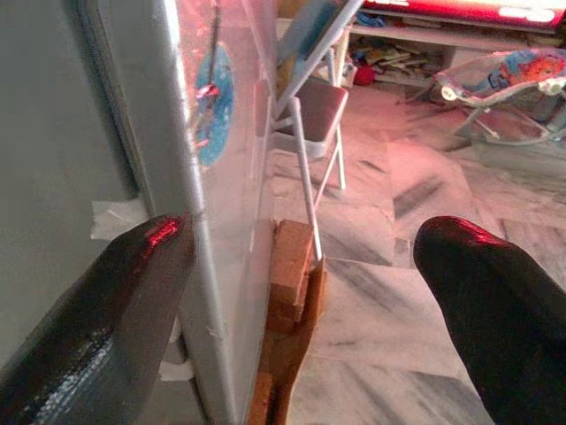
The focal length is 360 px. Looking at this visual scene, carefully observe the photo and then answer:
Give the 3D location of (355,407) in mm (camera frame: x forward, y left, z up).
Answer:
(800, -158, -437)

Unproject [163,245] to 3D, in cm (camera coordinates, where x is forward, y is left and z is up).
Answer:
(7.8, 2.6, -0.7)

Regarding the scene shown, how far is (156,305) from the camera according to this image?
2.92 inches

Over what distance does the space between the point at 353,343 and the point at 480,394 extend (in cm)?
89.1

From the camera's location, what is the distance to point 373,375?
852mm

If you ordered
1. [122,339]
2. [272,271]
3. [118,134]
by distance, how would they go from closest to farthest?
1. [122,339]
2. [118,134]
3. [272,271]

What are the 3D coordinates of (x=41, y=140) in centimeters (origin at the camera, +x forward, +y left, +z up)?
(17.6, 11.9, 3.5)

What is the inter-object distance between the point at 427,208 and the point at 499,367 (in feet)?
4.438

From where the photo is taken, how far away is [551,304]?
0.061 meters

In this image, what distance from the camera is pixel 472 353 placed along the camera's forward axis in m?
0.077

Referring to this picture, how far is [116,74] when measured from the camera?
0.151 metres

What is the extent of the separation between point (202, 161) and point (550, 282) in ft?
0.555

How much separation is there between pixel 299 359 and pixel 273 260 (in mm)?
227

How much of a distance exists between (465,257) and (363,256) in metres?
1.079

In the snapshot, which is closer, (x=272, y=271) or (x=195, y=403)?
(x=195, y=403)

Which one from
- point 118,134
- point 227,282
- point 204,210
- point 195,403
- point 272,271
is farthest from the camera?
point 272,271

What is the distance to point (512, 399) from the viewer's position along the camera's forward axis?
65 mm

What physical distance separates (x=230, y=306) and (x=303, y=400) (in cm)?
58.8

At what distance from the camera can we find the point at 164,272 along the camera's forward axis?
0.079m

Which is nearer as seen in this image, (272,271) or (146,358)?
(146,358)

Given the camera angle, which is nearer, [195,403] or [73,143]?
[73,143]

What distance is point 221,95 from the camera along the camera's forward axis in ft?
0.749

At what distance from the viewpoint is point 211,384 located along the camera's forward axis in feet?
1.232
